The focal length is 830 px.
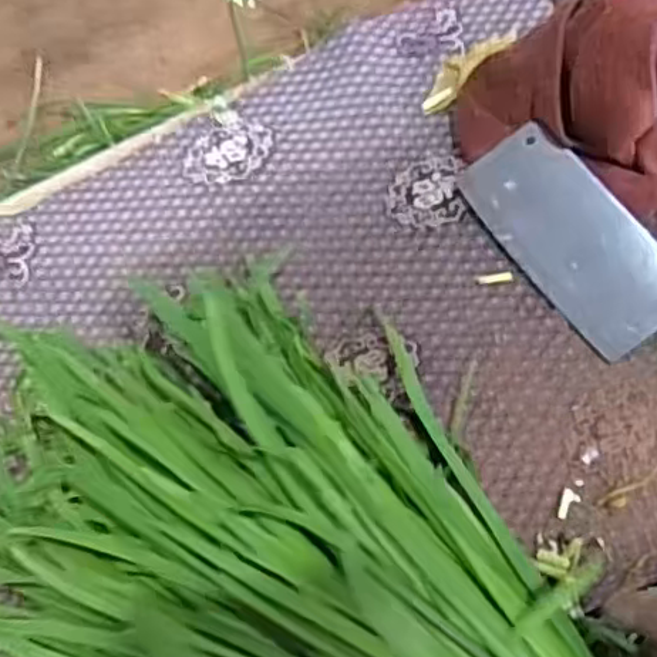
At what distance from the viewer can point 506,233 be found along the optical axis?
1.681 ft

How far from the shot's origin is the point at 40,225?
0.637 m

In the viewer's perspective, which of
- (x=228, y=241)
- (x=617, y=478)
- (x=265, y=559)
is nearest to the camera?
(x=265, y=559)

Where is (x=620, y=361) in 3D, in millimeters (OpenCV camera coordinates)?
(166, 18, 450)

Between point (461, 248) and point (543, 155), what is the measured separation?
77 mm

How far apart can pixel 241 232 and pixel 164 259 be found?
0.181 ft

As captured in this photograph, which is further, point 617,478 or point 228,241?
point 228,241

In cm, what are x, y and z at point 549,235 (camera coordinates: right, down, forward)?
(13.6, -5.5, 50.0)

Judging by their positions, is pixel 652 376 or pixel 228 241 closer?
pixel 652 376

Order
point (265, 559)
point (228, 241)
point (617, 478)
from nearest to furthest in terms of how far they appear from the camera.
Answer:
point (265, 559) → point (617, 478) → point (228, 241)

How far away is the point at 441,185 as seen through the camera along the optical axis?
1.819 feet

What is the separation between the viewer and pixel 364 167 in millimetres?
584

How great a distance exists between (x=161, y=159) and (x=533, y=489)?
1.209 ft

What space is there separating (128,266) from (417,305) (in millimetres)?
205

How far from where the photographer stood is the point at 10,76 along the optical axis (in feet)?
4.397

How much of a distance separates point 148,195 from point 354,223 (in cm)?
15.7

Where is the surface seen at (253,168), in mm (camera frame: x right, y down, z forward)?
(-46, -106, 608)

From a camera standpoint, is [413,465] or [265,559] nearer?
[265,559]

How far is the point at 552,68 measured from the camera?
0.505 metres

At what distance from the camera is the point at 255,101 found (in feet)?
2.108

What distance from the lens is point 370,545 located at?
13.40 inches

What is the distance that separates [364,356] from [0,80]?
1.034m

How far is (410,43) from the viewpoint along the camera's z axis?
634mm
